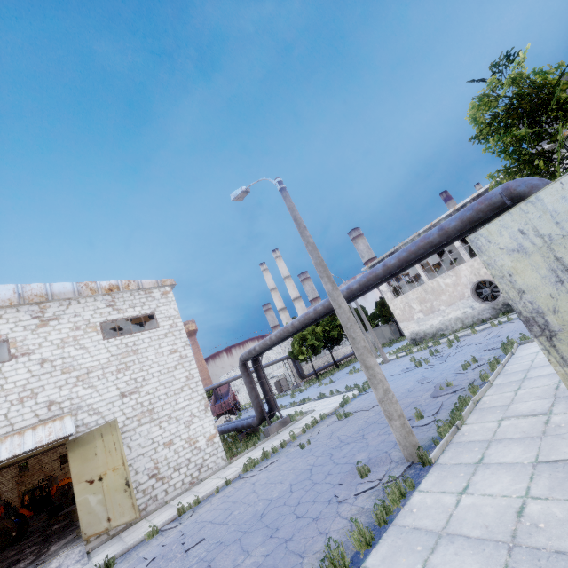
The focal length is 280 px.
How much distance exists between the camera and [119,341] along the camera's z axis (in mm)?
15414

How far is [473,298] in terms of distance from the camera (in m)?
24.7

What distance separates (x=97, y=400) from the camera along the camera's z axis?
13.7 metres

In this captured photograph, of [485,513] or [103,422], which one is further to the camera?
[103,422]

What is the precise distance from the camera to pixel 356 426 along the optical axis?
39.2 ft

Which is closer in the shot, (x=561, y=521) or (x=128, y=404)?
(x=561, y=521)

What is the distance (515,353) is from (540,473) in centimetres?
926

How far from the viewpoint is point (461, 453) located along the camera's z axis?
6488 mm

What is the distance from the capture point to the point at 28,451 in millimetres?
11656

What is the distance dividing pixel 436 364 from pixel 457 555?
14.8 meters

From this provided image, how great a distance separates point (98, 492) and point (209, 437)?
5.32 m

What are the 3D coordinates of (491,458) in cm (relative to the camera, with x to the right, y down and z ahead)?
(425, 358, 582)

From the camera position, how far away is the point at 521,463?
5.27 meters

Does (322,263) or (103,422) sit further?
(103,422)

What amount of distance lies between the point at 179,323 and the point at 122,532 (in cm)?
982

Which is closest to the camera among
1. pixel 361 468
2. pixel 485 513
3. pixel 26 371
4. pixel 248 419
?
pixel 485 513

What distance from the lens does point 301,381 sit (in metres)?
47.7

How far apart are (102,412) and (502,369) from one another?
691 inches

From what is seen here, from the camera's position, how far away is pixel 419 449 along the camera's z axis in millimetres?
6691

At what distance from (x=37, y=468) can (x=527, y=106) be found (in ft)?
242

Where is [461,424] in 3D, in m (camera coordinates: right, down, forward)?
(4.84, 3.85, 7.77)

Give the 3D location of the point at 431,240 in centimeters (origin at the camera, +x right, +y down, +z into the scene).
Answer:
(468, -139, 900)

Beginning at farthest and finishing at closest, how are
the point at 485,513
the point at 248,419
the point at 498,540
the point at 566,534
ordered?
the point at 248,419 > the point at 485,513 > the point at 498,540 > the point at 566,534
